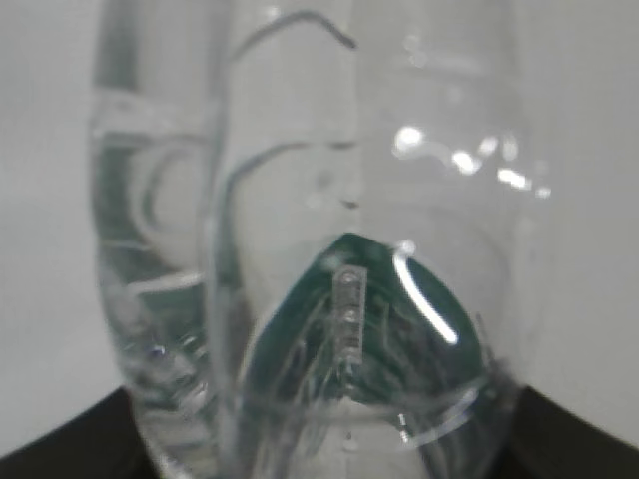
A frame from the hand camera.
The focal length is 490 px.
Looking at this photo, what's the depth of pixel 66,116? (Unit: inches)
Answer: 9.9
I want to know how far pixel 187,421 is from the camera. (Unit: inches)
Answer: 3.4
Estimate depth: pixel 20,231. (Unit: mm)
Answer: 230
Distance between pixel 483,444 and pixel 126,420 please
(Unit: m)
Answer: 0.052
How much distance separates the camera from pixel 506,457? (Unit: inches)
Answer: 2.5
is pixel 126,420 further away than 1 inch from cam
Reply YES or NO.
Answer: YES.
